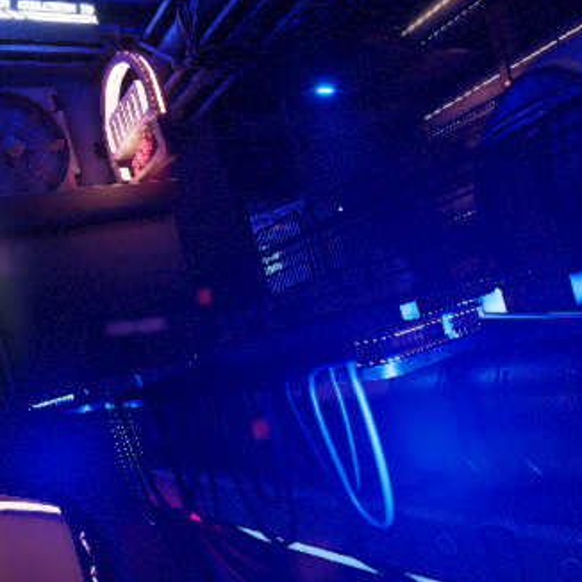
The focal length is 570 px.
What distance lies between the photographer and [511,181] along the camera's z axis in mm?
5738

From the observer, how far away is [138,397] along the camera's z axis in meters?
7.98

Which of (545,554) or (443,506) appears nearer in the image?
(545,554)

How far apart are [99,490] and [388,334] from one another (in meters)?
15.4

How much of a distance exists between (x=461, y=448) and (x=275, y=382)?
9.89 ft

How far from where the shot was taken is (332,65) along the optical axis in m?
25.6

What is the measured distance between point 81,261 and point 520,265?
13996 mm

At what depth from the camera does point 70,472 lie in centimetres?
1529

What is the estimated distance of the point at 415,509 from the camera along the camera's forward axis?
7.37 metres

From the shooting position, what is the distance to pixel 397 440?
762 cm

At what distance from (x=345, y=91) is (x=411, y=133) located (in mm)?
6655

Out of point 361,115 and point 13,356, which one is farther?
point 361,115

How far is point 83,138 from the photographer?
21.0 meters

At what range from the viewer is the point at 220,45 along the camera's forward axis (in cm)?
1733

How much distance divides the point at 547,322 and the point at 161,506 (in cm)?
536

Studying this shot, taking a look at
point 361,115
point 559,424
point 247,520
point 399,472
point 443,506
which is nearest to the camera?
point 559,424

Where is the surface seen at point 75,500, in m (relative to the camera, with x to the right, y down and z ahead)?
(-6.72, 6.56, 16.58)

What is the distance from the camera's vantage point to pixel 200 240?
2306cm

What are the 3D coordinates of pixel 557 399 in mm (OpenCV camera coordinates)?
(2607, 1106, 5900)

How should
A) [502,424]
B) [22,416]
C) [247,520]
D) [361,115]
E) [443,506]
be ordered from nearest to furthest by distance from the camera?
1. [502,424]
2. [443,506]
3. [247,520]
4. [22,416]
5. [361,115]

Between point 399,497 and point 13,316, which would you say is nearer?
point 399,497

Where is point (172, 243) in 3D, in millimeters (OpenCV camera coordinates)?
(-3998, -1491, 18865)

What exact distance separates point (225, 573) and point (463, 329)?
50.4 ft
